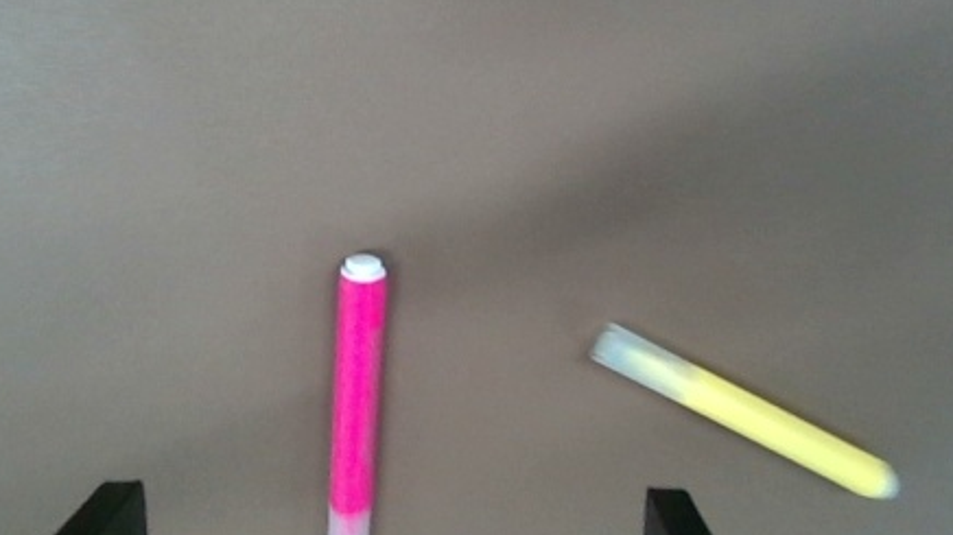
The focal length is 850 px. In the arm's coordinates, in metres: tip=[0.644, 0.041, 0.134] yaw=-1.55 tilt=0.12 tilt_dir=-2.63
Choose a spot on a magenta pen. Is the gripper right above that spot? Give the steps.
Magenta pen: pixel (363, 274)
Where the gripper would land: (401, 284)
Gap right in the picture: about -0.013 m
Gap up in the picture: about 0.007 m
Picture right, in the arm's axes = (cos(yaw), sin(yaw)) = (cos(-1.55), sin(-1.55)) = (0.021, -1.000)
Picture up, in the arm's axes = (-sin(yaw), cos(yaw)) = (1.000, 0.021)
Move = gap right * picture right + gap up * picture up = -0.013 * (0.021, -1.000) + 0.007 * (1.000, 0.021) = (0.007, 0.013) m
Goal = tip + move = (0.644, 0.041) + (0.007, 0.013) = (0.651, 0.054) m
Distance to move = sqrt(0.007^2 + 0.013^2) = 0.015 m
Lined up (within 0.02 m)? 0.015 < 0.02, so yes
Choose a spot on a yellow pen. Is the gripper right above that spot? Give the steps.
Yellow pen: pixel (680, 381)
Where the gripper would land: (401, 284)
Gap right in the picture: about 0.100 m
Gap up in the picture: about -0.039 m
Picture right, in the arm's axes = (cos(yaw), sin(yaw)) = (cos(-1.55), sin(-1.55)) = (0.021, -1.000)
Picture up, in the arm's axes = (-sin(yaw), cos(yaw)) = (1.000, 0.021)
Move = gap right * picture right + gap up * picture up = 0.100 * (0.021, -1.000) + (-0.039) * (1.000, 0.021) = (-0.037, -0.101) m
Goal = tip + move = (0.644, 0.041) + (-0.037, -0.101) = (0.607, -0.060) m
Distance to move = sqrt((-0.037)^2 + (-0.101)^2) = 0.108 m
Lined up (within 0.02 m)? 0.108 >= 0.02, so no
